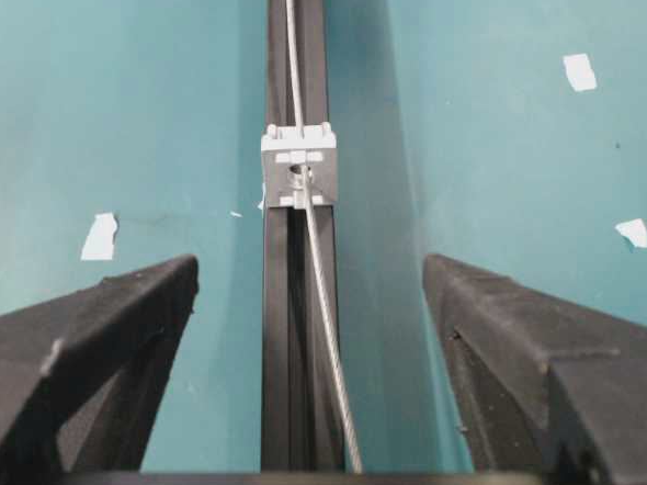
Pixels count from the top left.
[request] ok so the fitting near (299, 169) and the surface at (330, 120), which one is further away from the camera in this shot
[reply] the surface at (330, 120)
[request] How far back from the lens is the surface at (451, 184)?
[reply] 25.0 cm
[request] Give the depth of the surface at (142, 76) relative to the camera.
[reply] 27.8 cm
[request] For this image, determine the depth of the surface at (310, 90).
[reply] 22.4 cm
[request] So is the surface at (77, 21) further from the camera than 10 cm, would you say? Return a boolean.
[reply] true
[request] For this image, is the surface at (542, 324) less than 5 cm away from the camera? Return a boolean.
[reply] false
